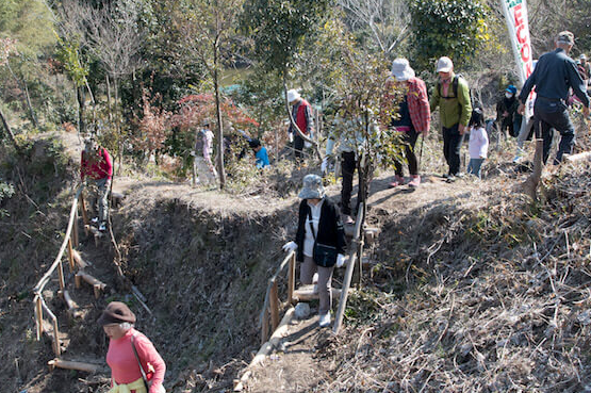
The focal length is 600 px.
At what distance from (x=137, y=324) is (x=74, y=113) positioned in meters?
12.7

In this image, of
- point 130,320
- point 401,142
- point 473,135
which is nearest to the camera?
point 130,320

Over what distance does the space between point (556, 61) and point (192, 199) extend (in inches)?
225

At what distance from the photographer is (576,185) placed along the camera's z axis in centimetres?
582

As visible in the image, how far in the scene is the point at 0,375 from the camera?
9.83 m

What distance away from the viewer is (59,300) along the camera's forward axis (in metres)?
10.2

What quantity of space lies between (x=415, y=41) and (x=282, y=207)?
3812 millimetres

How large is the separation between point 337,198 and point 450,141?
1.59 m

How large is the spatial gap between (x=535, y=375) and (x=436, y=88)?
158 inches

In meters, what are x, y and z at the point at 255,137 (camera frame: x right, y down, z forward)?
(-0.88, -1.28, 13.09)

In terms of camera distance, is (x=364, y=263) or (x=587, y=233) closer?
(x=587, y=233)

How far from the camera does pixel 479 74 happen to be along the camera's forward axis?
75.7 feet

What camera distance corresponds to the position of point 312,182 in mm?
5824

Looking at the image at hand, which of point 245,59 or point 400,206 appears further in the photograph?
point 245,59

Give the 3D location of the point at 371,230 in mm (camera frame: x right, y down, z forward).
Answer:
(842, 378, 6737)

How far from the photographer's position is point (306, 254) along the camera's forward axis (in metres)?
6.11

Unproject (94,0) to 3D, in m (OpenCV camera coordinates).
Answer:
(-5.63, -5.48, 16.65)

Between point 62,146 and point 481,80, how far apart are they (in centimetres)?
1632

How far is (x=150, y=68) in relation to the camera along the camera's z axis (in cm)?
1590

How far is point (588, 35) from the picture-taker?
1832 centimetres

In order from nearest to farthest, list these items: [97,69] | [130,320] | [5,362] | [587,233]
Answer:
1. [130,320]
2. [587,233]
3. [5,362]
4. [97,69]

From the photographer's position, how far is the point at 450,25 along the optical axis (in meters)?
9.41

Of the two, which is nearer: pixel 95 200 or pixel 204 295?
pixel 204 295
